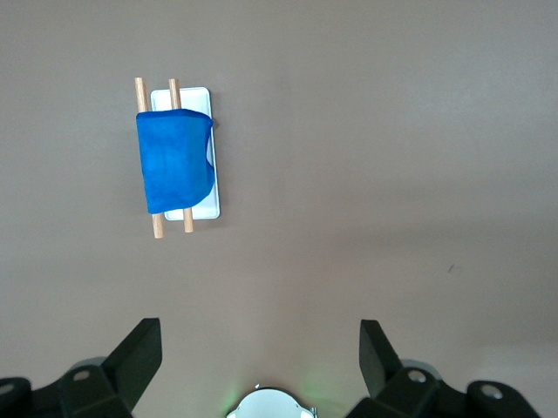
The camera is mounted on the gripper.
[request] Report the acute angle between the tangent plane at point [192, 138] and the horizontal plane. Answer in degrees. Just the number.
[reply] 79
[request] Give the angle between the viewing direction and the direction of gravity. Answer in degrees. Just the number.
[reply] 10
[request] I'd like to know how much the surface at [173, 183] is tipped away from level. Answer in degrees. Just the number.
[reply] 28
